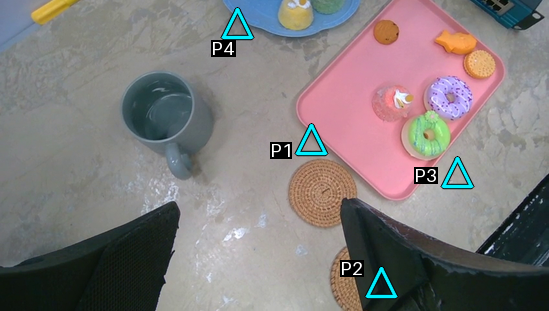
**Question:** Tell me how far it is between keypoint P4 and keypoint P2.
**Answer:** About 44.8 centimeters.

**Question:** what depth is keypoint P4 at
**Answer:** About 44.7 centimeters.

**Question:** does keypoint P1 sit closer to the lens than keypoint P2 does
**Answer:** Nope.

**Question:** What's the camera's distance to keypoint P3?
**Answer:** About 42.8 centimeters.

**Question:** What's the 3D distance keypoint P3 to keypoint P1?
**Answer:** About 23.3 centimeters.

